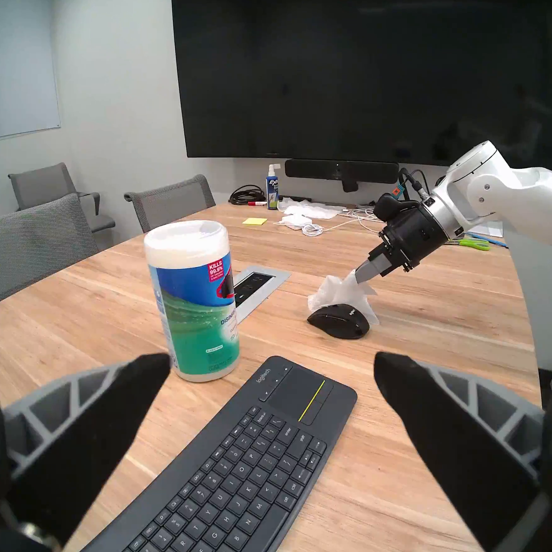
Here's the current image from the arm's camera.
length estimate for the black Logitech mouse at (x=339, y=321): 8.7 cm
the black Logitech mouse at (x=339, y=321) span across: 6.1 cm
the black Logitech mouse at (x=339, y=321) vs the keyboard at (x=205, y=528) nearer: the keyboard
the disinfecting wipe at (x=189, y=251) camera range: 34.6 cm
